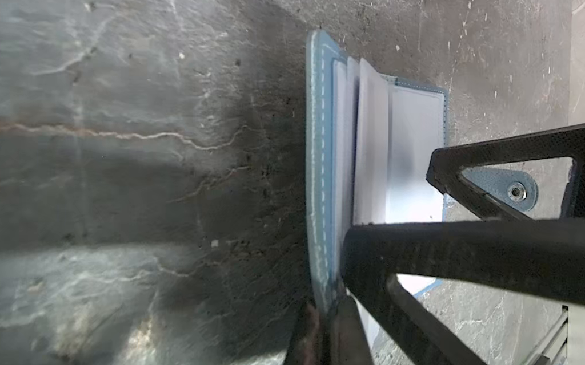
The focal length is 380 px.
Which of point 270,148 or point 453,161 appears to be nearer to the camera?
point 270,148

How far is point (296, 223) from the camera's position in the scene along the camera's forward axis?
0.464ft

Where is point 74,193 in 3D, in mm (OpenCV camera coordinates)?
(-46, 1, 90)

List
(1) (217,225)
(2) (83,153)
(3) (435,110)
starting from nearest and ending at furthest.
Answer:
(2) (83,153) → (1) (217,225) → (3) (435,110)

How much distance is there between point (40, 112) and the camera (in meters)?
0.083

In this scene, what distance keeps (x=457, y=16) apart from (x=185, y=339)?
0.226 metres

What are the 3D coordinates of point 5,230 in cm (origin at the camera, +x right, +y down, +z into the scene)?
(-5.5, 0.8, 8.3)

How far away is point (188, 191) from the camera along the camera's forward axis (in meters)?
0.109

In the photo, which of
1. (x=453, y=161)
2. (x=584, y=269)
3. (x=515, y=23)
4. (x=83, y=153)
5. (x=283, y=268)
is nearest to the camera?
(x=584, y=269)

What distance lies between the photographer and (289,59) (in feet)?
0.422

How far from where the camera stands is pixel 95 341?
9.9cm

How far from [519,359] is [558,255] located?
0.414 meters

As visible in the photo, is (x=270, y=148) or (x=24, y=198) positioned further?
(x=270, y=148)

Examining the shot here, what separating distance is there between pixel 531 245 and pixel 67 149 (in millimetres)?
96

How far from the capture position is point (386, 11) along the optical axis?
0.168 meters

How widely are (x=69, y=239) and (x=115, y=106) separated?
0.093 feet

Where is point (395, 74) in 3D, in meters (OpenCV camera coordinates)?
(0.051, -0.050, 0.180)

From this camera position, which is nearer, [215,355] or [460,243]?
[460,243]

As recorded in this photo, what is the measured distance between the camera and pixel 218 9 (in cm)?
10.7

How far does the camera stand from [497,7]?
0.286 m

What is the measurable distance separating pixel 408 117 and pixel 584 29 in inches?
27.06

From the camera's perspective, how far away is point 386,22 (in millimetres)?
169
